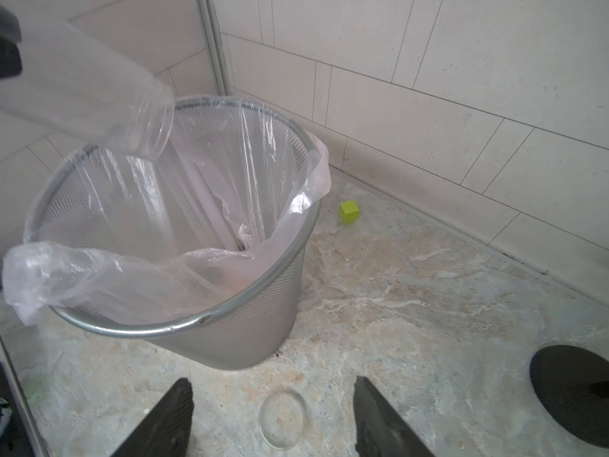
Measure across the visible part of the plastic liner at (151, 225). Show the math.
True size ≈ 26.2 cm
Edges: (3, 287), (328, 153)
Size in pixels = √((328 - 3)² + (287 - 153)²) = 352 px
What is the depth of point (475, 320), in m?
0.416
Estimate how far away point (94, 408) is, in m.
0.407
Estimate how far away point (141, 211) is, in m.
0.317
